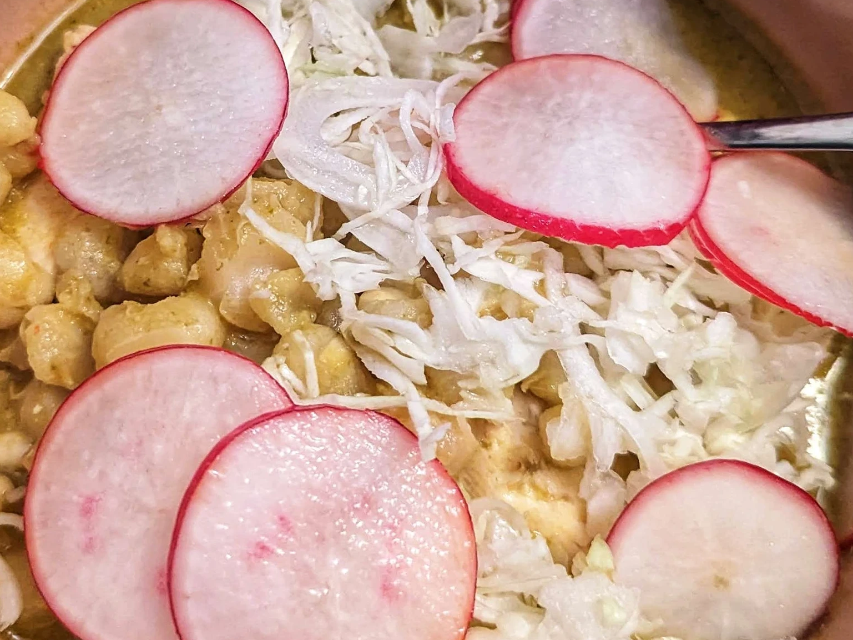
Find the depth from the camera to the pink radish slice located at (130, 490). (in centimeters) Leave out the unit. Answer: 20.2
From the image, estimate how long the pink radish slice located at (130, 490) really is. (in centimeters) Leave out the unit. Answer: 3.9
